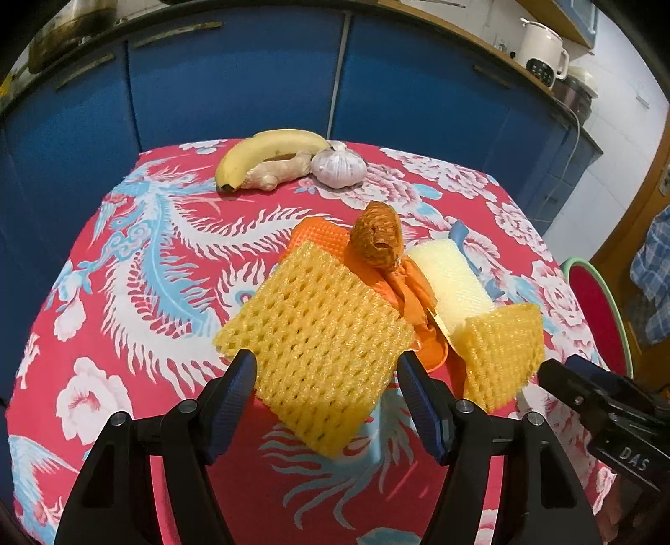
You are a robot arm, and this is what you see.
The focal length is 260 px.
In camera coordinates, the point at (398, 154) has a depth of thirty-three centimetres.
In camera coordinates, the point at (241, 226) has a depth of twenty centimetres.
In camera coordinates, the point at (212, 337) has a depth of fourteen centimetres.
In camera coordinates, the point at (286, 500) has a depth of nine centimetres.
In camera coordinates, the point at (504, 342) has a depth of twelve centimetres.
